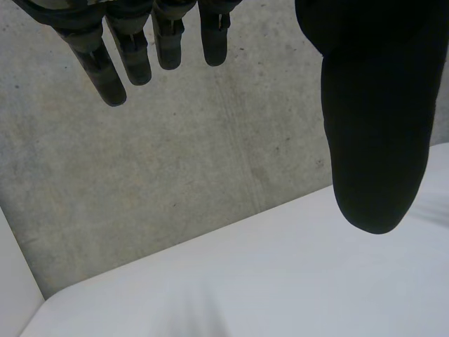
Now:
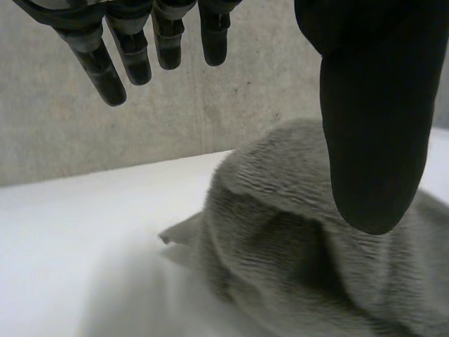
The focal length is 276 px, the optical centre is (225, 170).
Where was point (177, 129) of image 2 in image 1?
[231, 195]
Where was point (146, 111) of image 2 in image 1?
[201, 186]
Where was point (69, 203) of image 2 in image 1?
[155, 289]
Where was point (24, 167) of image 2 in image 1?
[105, 256]
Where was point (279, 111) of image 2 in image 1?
[321, 157]
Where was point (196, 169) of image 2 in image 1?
[258, 233]
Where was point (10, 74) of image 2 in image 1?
[88, 179]
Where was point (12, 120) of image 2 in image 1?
[93, 217]
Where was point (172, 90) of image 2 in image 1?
[221, 162]
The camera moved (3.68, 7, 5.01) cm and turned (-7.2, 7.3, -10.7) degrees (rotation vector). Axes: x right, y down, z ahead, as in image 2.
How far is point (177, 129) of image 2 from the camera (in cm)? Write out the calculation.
In image 1: (231, 195)
Lens distortion: small
With the camera's turn undone = (231, 195) rotated by (7.2, -7.3, 10.7) degrees = (194, 158)
Parallax in y = 158 - 129 = 29 px
Pixels from centre = 158 - 170 = -12 px
Depth = (focal length × move down - pixels from centre × move ahead) / parallax = (276 × 7 - (-12) × 5.01) / 29 = (1932 - (-60.12)) / 29 = 1992.12 / 29 = 68.7 cm
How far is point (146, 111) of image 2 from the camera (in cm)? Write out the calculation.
In image 1: (201, 186)
Lens distortion: small
With the camera's turn undone = (201, 186) rotated by (7.2, -7.3, 10.7) degrees = (166, 143)
Parallax in y = 143 - 111 = 32 px
Pixels from centre = 143 - 170 = -27 px
Depth = (focal length × move down - pixels from centre × move ahead) / parallax = (276 × 7 - (-27) × 5.01) / 32 = (1932 - (-135.27)) / 32 = 2067.27 / 32 = 64.6 cm
